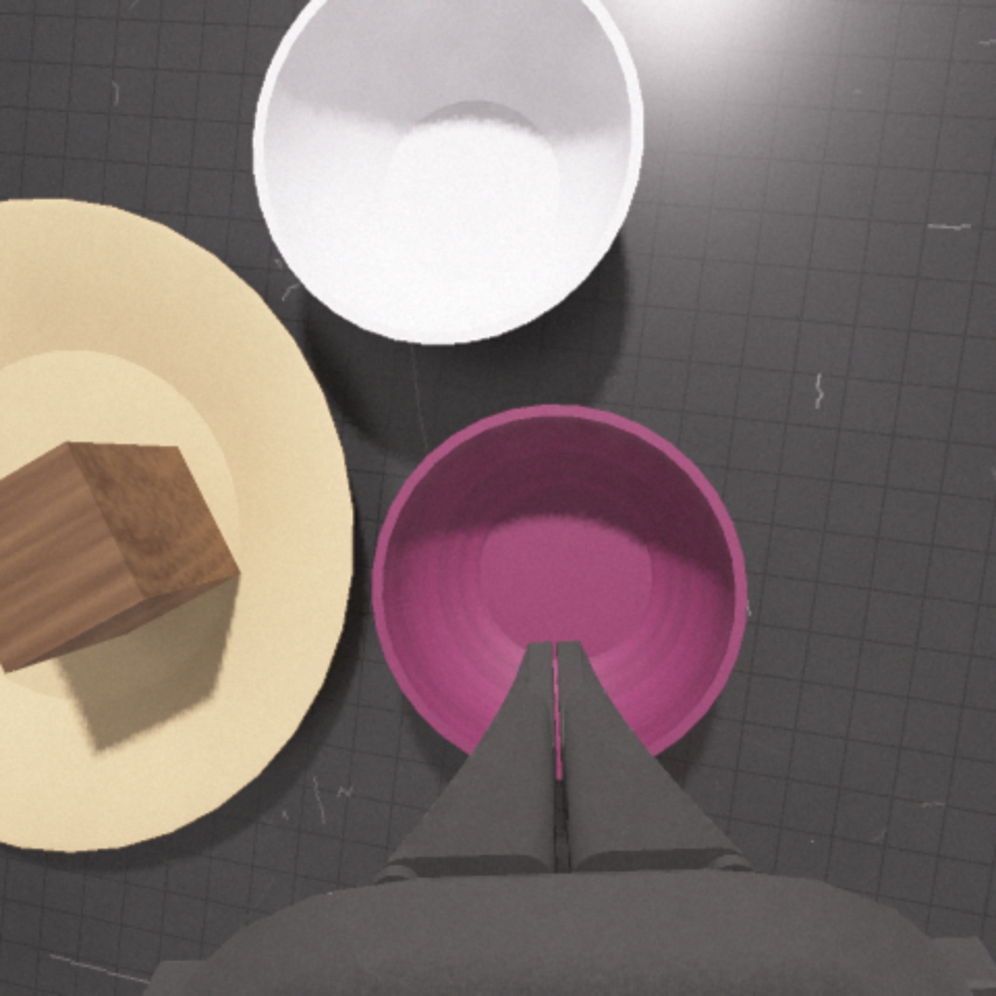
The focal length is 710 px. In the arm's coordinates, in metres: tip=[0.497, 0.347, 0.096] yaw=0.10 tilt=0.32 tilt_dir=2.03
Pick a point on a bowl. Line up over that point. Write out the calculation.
Bowl: pixel (559, 569)
Spot straight below the gripper: (584, 598)
Gap right in the picture ≈ -0.008 m
Gap up in the picture ≈ 0.010 m
Picture right, in the arm's axes = (cos(yaw), sin(yaw)) = (cos(0.10), sin(0.10)) = (0.995, 0.100)
Picture up, in the arm's axes = (-sin(yaw), cos(yaw)) = (-0.100, 0.995)
Move = gap right × picture right + gap up × picture up = -0.008 × (0.995, 0.100) + 0.010 × (-0.100, 0.995) = (-0.009, 0.009) m
Goal = tip + move = (0.497, 0.347) + (-0.009, 0.009) = (0.488, 0.356) m
Distance to move = √((-0.009)² + 0.009²) = 0.013 m
Lined up before moving (within 0.02 m)? 0.013 < 0.02, so yes
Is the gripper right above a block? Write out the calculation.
Block: pixel (84, 548)
Spot straight below the gripper: (584, 598)
Gap right in the picture ≈ -0.135 m
Gap up in the picture ≈ 0.026 m
Picture right, in the arm's axes = (cos(yaw), sin(yaw)) = (cos(0.10), sin(0.10)) = (0.995, 0.100)
Picture up, in the arm's axes = (-sin(yaw), cos(yaw)) = (-0.100, 0.995)
Move = gap right × picture right + gap up × picture up = -0.135 × (0.995, 0.100) + 0.026 × (-0.100, 0.995) = (-0.137, 0.012) m
Goal = tip + move = (0.497, 0.347) + (-0.137, 0.012) = (0.360, 0.359) m
Distance to move = √((-0.137)² + 0.012²) = 0.138 m
Lined up (within 0.02 m)? 0.138 ≥ 0.02, so no
